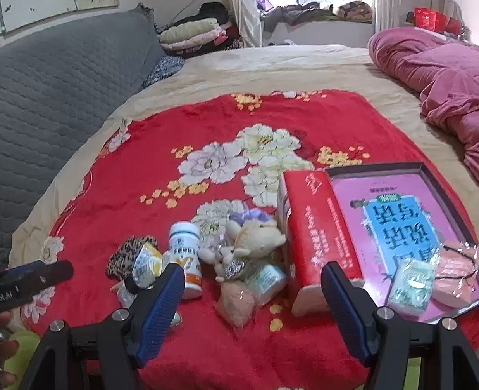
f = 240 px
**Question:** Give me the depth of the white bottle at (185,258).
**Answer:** Roughly 12.3 in from the viewpoint.

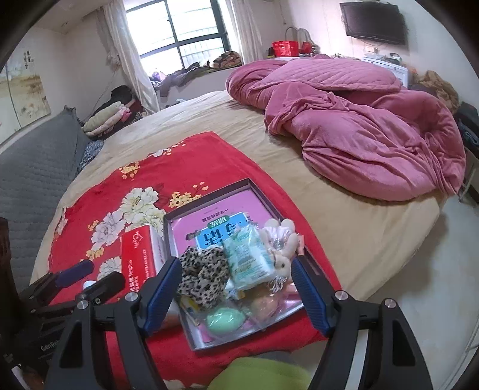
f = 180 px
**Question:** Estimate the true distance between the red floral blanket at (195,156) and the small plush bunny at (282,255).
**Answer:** approx 19.8 in

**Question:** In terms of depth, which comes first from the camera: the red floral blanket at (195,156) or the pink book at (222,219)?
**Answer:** I'd say the pink book.

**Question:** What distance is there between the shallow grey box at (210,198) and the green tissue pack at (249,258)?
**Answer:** Looks like 9.2 in.

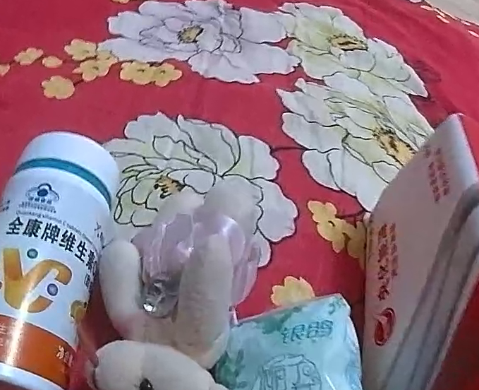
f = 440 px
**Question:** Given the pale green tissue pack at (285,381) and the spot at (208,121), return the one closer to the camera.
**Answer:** The pale green tissue pack at (285,381) is closest.

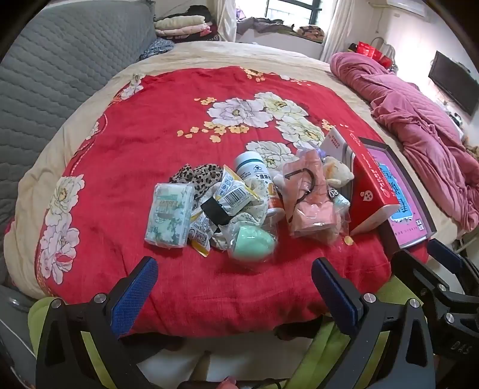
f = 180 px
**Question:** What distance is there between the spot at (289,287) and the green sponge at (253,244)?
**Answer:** roughly 2.9 in

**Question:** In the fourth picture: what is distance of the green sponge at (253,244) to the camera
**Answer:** Depth: 7.6 in.

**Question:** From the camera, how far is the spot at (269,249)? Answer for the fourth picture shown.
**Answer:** 8.0 in, roughly.

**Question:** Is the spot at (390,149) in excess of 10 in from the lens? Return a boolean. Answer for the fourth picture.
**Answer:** True

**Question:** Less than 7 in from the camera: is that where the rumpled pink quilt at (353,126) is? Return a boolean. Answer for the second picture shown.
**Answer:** False

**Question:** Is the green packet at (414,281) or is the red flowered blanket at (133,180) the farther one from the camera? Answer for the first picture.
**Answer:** The red flowered blanket is more distant.

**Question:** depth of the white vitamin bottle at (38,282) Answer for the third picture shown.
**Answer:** The camera is 5.2 in from the white vitamin bottle at (38,282).

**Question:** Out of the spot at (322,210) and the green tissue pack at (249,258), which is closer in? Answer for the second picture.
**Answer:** That would be the green tissue pack at (249,258).

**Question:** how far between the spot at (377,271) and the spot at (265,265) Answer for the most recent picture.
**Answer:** I get 7.9 in.

